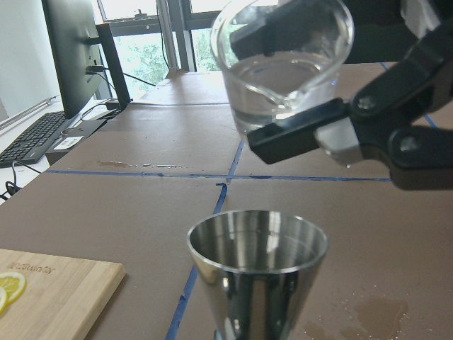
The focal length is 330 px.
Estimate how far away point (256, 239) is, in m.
0.206
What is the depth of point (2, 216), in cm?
55.6
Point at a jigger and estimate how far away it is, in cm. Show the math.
Position in the image: (252, 300)
Edges: (199, 275), (315, 275)
Size in the image = 315 - 199 = 116 px
Real size ≈ 5.6 cm
Distance = focal length × real size / size in the image = 330 × 5.6 / 116 = 15.9 cm
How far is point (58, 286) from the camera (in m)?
0.386
